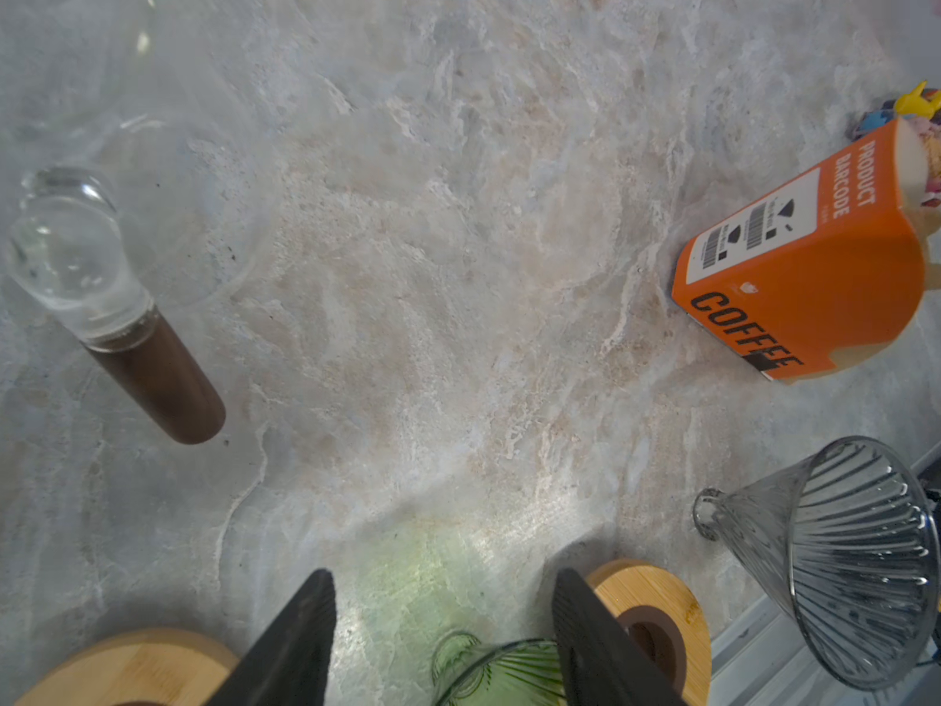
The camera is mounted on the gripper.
- What's the along-axis gap between the gripper tips and the orange filter box at column 829, row 287, in centimeters?
- About 14.4 centimetres
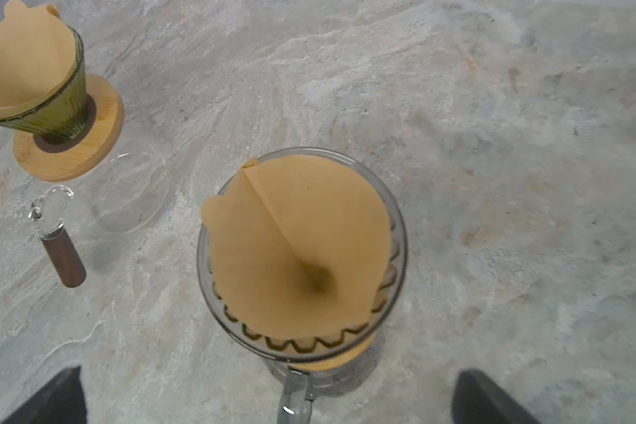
- What's the along-axis gap between the gripper tips and the filter at column 297, row 242, in centimeters?
- About 14.5 centimetres
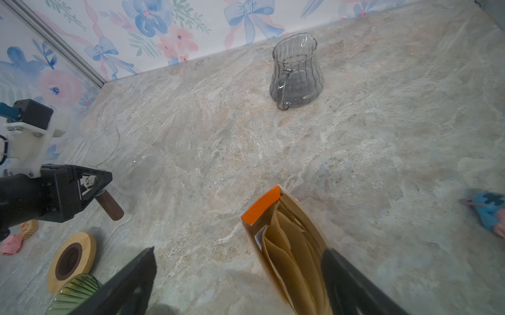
- What's the along-axis gap between the gripper tips and the coffee filters at column 289, row 253, in centimeters?
- About 4.8 centimetres
